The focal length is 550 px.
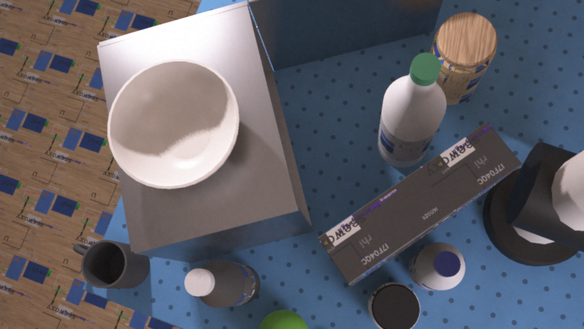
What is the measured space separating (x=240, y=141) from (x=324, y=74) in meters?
0.295

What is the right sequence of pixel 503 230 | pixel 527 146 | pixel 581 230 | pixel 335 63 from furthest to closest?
pixel 335 63, pixel 527 146, pixel 503 230, pixel 581 230

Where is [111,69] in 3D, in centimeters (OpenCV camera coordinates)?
(-22.6, -11.9, 68.2)

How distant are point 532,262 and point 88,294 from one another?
1456 millimetres

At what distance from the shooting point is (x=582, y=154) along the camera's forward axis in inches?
21.43

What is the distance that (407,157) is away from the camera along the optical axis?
30.42 inches

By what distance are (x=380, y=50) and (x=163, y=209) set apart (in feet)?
1.480

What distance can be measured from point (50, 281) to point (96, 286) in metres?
1.186

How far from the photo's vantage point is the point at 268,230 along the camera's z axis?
707mm

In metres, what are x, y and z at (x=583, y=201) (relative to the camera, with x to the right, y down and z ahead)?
(0.286, 0.036, 0.534)

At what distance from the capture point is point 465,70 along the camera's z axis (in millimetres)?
718

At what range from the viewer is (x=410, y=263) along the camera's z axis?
782 millimetres

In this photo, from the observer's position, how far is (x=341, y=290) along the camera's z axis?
806mm

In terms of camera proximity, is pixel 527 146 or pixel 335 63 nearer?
pixel 527 146

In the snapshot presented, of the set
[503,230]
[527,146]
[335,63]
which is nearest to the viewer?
[503,230]

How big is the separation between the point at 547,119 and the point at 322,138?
34.3 cm

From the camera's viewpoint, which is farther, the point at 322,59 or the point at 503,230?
the point at 322,59

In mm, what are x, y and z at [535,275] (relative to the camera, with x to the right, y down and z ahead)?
(348, 158, 780)

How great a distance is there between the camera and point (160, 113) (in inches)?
25.68

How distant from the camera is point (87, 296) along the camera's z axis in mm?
1774

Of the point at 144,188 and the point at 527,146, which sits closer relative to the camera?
the point at 144,188

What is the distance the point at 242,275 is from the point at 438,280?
246 millimetres

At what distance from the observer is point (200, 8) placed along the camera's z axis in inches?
36.93
